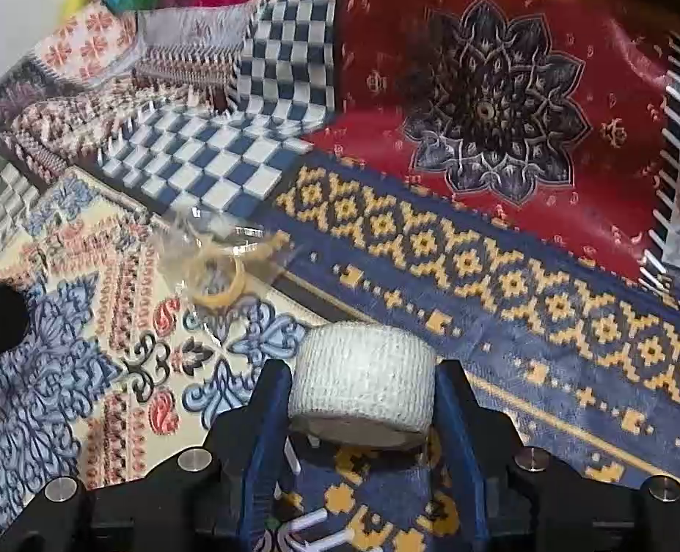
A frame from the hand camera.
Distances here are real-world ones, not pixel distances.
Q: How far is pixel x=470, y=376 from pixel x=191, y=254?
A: 12.2 cm
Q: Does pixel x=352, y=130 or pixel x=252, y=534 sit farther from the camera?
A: Pixel x=352, y=130
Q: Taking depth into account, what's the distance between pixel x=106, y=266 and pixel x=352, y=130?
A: 16.5 cm
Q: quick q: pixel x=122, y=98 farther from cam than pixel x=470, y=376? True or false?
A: True
